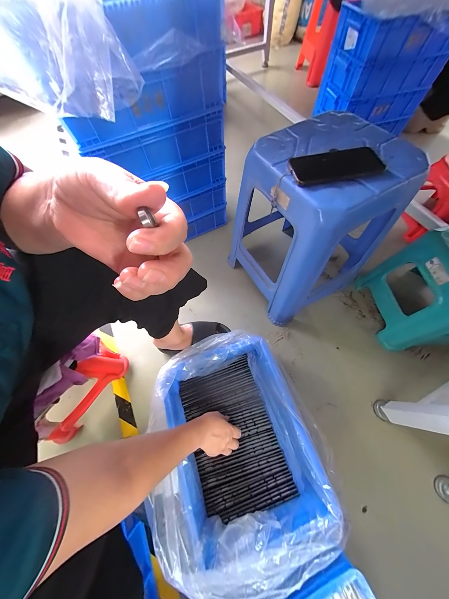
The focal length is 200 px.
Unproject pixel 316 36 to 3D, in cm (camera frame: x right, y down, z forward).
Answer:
(68.6, -196.1, 145.8)

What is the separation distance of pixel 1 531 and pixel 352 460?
690mm

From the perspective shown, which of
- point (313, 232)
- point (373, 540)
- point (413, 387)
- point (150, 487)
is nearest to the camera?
point (150, 487)

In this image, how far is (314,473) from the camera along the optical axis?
0.43 meters

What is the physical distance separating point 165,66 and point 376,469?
3.584ft

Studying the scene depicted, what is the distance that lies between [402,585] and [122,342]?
0.91m

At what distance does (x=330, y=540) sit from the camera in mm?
378

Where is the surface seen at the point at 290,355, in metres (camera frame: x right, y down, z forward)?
(0.218, 0.185, 0.641)

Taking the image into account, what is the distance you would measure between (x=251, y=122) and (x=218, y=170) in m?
0.86

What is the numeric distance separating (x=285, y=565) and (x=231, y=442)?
0.682 feet

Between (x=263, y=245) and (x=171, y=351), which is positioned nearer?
(x=171, y=351)

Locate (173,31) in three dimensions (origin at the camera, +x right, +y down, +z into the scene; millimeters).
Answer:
(-107, -560, 408)

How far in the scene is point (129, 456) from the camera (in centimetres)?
27.5

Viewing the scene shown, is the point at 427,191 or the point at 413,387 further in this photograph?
the point at 427,191

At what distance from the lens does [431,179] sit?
679 millimetres

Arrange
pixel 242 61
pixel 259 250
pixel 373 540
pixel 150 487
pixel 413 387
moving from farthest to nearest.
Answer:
pixel 242 61 → pixel 259 250 → pixel 413 387 → pixel 373 540 → pixel 150 487

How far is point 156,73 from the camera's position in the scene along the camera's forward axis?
1.437ft

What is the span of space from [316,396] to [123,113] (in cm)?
90.3

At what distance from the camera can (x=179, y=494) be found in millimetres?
419

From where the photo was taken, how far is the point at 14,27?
1.020 feet

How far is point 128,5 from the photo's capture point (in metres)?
0.36

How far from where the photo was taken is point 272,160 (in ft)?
1.30

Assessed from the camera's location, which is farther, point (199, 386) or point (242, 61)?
point (242, 61)
